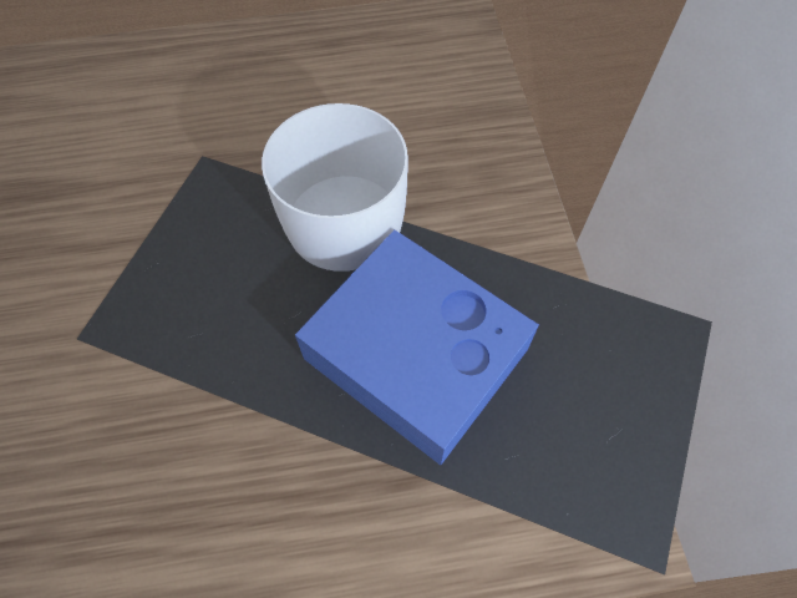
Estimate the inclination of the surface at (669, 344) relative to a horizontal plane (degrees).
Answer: 0
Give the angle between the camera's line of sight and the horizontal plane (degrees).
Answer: 63
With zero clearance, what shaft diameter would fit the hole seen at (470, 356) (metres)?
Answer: 0.03
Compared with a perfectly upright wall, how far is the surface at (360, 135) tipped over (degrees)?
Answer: 2
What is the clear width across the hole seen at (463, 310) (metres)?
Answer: 0.04
